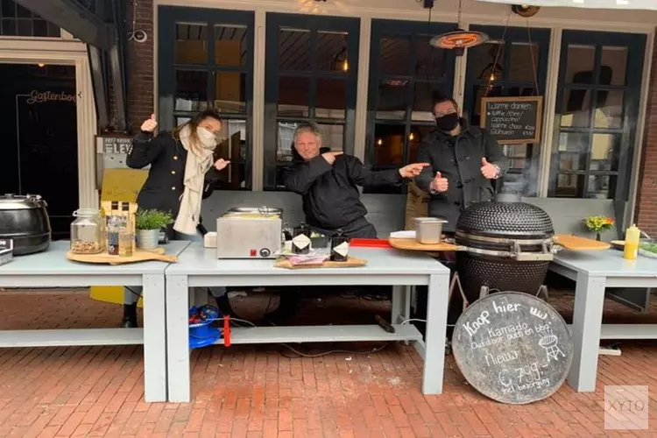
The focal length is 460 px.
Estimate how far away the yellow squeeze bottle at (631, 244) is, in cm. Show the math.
Edges: (634, 224), (629, 259)
Real size ~ 24.5 cm
Size in the image = sqrt((634 - 629)**2 + (259 - 224)**2) = 35 px
Depth = focal length * real size / size in the image = 460 * 24.5 / 35 = 322.0 cm
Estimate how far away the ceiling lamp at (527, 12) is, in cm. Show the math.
Edges: (511, 7), (540, 9)
Real size ~ 31.5 cm
Size in the image = sqrt((540 - 511)**2 + (9 - 7)**2) = 29 px
Depth = focal length * real size / size in the image = 460 * 31.5 / 29 = 499.7 cm
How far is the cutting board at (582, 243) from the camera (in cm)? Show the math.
Edges: (553, 237), (609, 247)
Real size ~ 38.8 cm
Size in the image = sqrt((609 - 553)**2 + (247 - 237)**2) = 57 px
Depth = focal length * real size / size in the image = 460 * 38.8 / 57 = 313.1 cm
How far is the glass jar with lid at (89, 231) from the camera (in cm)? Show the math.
Edges: (87, 208), (87, 253)
Real size ~ 27.0 cm
Size in the image = 253 - 208 = 45 px
Depth = focal length * real size / size in the image = 460 * 27.0 / 45 = 276.0 cm
